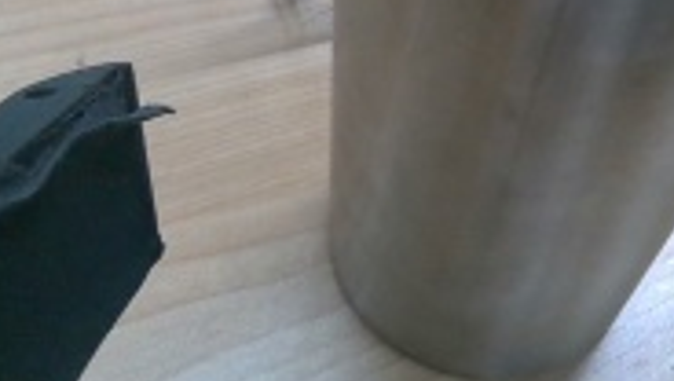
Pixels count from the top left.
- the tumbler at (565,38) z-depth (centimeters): 11
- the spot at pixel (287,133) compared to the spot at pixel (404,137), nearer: spot at pixel (404,137)
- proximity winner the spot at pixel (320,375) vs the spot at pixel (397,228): spot at pixel (397,228)
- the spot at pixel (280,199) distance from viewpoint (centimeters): 24
